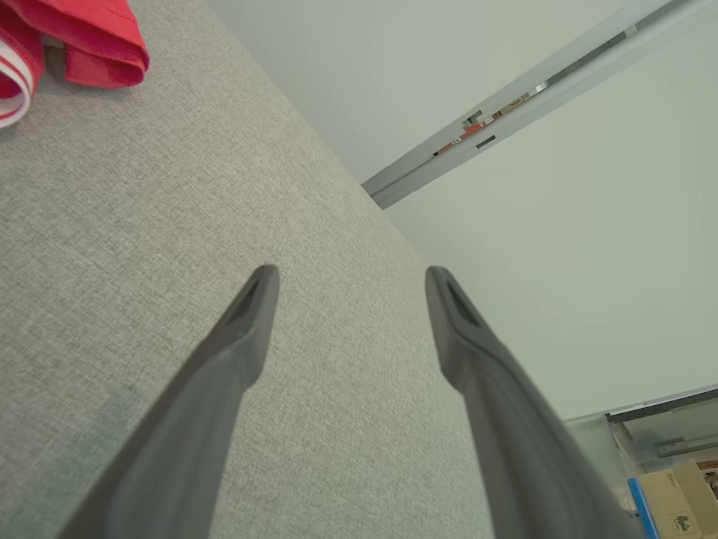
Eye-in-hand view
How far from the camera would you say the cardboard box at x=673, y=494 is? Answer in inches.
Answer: 64.9 inches
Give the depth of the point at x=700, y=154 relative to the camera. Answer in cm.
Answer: 61.2 centimeters
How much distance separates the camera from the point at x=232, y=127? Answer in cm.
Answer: 25.5 centimeters
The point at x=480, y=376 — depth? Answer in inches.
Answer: 2.9 inches
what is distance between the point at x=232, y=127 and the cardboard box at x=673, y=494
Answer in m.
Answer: 2.348 meters
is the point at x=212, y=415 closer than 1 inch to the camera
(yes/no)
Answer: no
